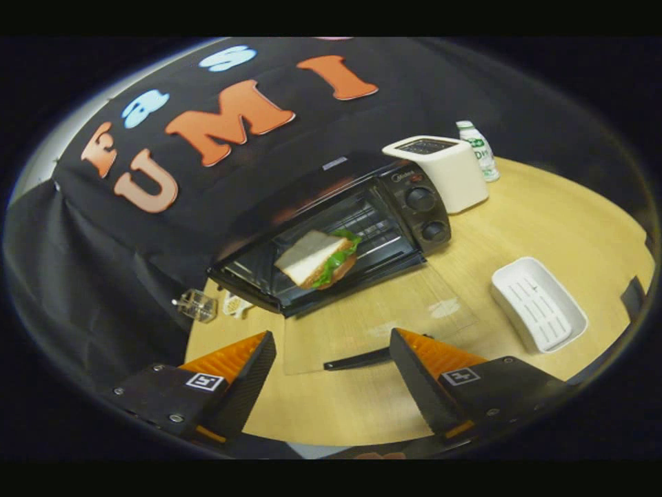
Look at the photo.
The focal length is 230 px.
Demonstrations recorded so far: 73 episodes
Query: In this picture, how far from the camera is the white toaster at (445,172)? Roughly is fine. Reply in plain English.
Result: The image puts the white toaster at (445,172) at a depth of 13 inches.
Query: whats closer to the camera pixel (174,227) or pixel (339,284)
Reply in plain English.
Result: Checking pixel (174,227) against pixel (339,284), the one with less depth is pixel (339,284).
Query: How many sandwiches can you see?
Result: There is one sandwich.
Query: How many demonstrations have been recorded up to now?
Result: So far, 73 episodes have been recorded.
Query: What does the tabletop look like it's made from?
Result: It appears to be made of light-coloured wood.
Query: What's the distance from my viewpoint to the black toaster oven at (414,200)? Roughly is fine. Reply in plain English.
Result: Relative to the camera, the black toaster oven at (414,200) sits at a depth of 11 inches.
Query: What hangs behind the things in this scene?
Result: A black cloth backdrop with colourful letters
